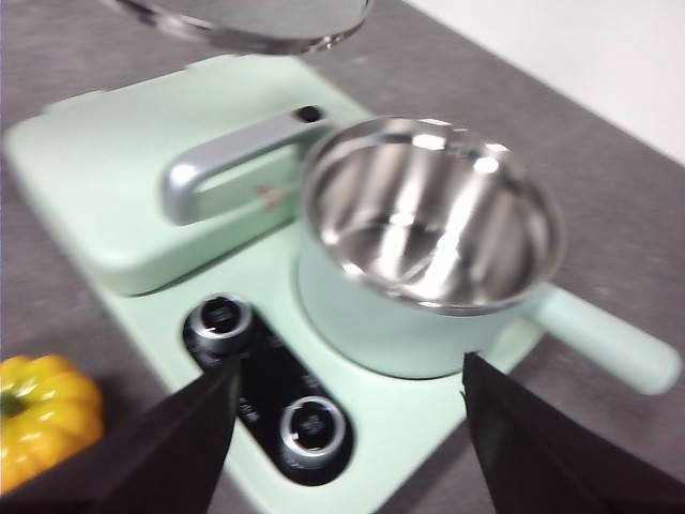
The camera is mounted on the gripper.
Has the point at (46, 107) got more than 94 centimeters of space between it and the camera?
no
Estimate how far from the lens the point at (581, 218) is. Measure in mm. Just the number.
521
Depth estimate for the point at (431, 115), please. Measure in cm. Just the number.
60.1
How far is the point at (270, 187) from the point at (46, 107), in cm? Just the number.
30.6
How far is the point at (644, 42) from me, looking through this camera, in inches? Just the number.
23.3
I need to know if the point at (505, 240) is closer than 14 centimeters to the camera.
no
